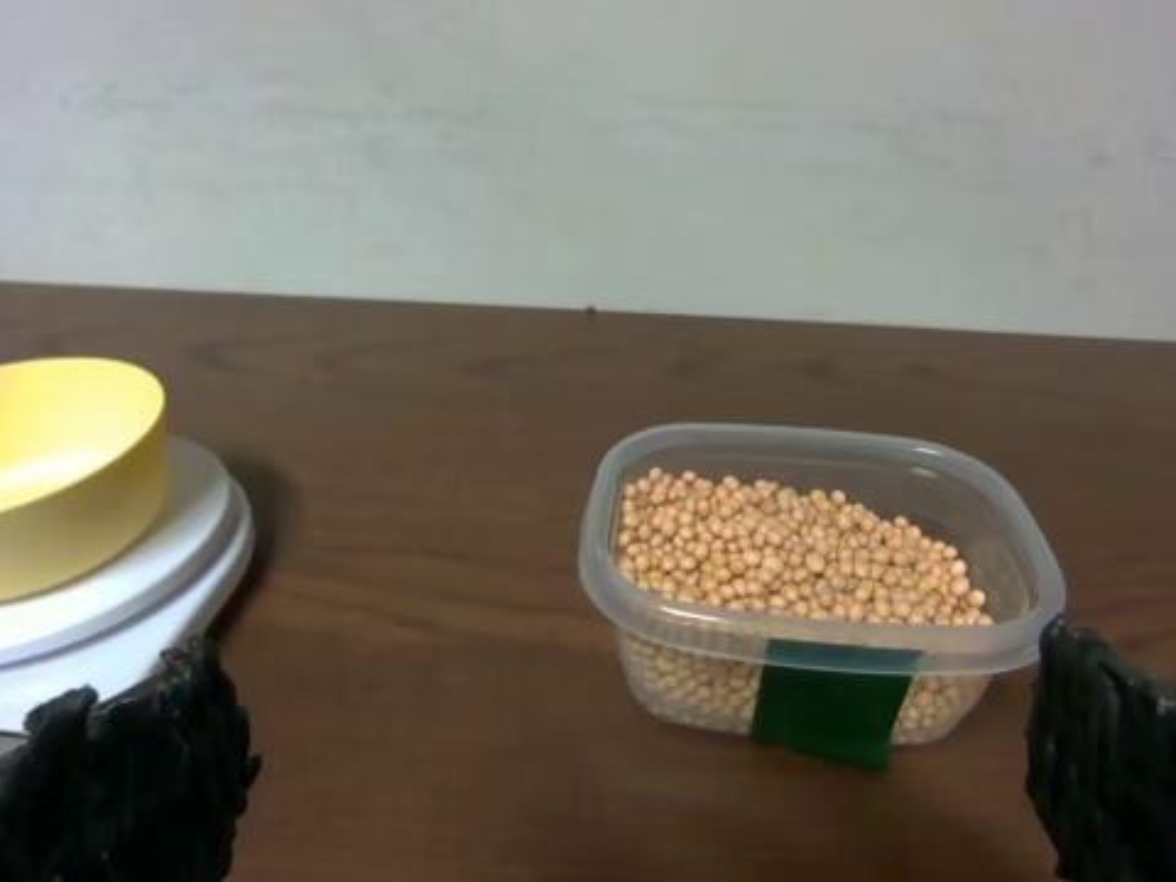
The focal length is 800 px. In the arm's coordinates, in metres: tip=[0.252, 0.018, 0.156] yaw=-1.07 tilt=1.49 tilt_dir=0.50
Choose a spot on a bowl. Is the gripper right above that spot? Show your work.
Bowl: pixel (3, 461)
Spot straight below the gripper: below the picture
Gap right in the picture ≈ -0.261 m
Gap up in the picture ≈ 0.217 m
Picture right, in the arm's axes = (cos(yaw), sin(yaw)) = (cos(-1.07), sin(-1.07)) = (0.480, -0.877)
Picture up, in the arm's axes = (-sin(yaw), cos(yaw)) = (0.877, 0.480)
Move = gap right · picture right + gap up · picture up = -0.261 · (0.480, -0.877) + 0.217 · (0.877, 0.480) = (0.065, 0.333) m
Goal = tip + move = (0.252, 0.018) + (0.065, 0.333) = (0.317, 0.351) m
Length of the move = √(0.065² + 0.333²) = 0.339 m
Lined up (within 0.02 m)? 0.339 ≥ 0.02, so no
